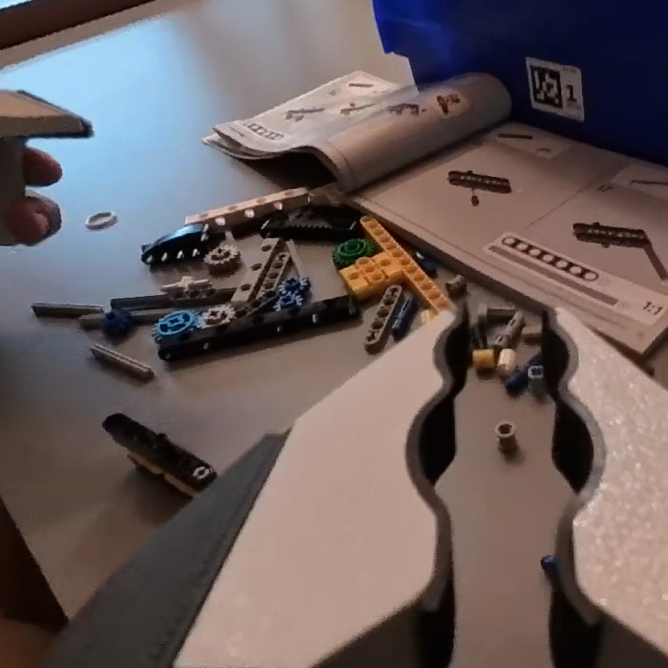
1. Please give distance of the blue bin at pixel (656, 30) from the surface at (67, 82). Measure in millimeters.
541
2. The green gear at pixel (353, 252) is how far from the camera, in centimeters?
32.6
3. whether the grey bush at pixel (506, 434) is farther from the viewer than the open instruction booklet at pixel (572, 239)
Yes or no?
No.
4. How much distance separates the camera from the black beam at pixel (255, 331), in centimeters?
30.3
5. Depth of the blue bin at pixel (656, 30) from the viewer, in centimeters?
28.0
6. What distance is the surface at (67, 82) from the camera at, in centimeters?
67.2
